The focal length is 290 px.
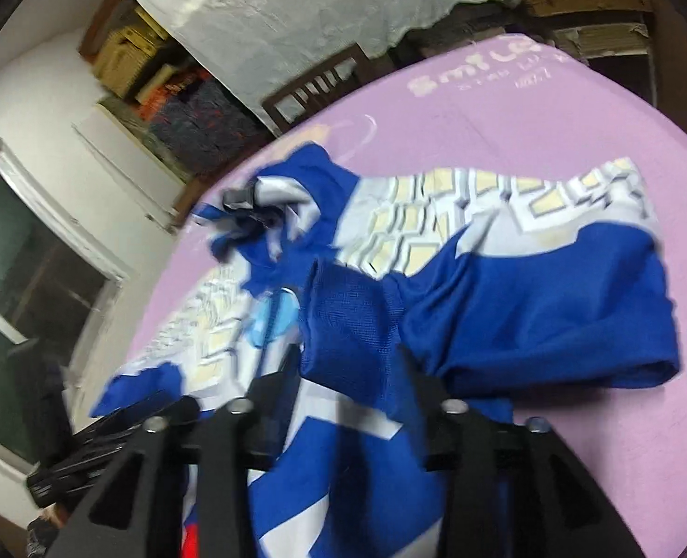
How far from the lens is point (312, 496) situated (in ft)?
0.397

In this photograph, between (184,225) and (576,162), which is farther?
(184,225)

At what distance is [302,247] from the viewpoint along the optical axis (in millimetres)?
252

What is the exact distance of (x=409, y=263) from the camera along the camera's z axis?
0.582 ft

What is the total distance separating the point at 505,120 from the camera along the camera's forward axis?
0.711 feet

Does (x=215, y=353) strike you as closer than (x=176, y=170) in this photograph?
Yes

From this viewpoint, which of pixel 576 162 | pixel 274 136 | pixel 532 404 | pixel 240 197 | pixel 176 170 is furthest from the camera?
pixel 176 170

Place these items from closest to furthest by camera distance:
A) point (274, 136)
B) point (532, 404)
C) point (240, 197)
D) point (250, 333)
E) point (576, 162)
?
point (532, 404)
point (576, 162)
point (250, 333)
point (240, 197)
point (274, 136)

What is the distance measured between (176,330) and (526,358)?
0.395 meters

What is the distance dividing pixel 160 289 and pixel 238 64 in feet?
2.842

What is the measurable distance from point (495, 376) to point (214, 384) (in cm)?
22.2

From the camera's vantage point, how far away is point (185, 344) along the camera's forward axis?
29.3 cm

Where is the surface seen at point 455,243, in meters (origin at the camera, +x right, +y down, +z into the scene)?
(0.062, -0.020, 0.151)

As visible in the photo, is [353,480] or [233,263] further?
[233,263]

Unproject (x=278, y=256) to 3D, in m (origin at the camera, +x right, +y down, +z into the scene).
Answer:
(-0.062, -0.021, 0.271)

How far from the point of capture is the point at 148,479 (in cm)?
4.4

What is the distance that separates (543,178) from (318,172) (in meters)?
0.204

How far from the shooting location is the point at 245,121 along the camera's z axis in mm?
1164

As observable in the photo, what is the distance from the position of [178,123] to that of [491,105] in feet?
4.944

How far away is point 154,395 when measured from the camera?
0.726 ft

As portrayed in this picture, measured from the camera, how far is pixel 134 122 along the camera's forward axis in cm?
109.2

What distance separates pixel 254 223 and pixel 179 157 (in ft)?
4.722

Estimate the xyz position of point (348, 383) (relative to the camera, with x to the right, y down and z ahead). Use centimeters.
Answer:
(0.2, 4.8, 12.5)
